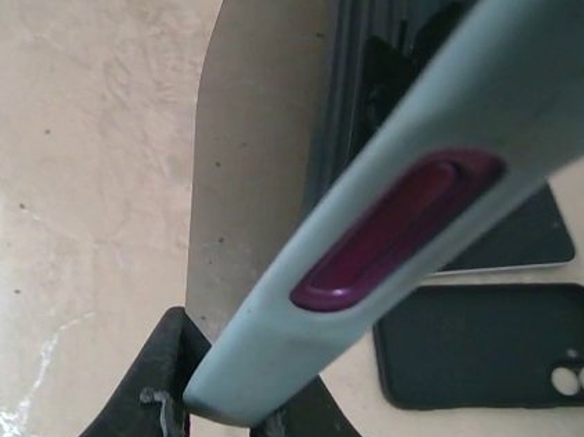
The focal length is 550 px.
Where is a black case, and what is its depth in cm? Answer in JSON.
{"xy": [460, 346], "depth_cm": 34.1}
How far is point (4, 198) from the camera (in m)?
0.382
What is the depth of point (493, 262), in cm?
36.3
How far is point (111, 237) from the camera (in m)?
0.371
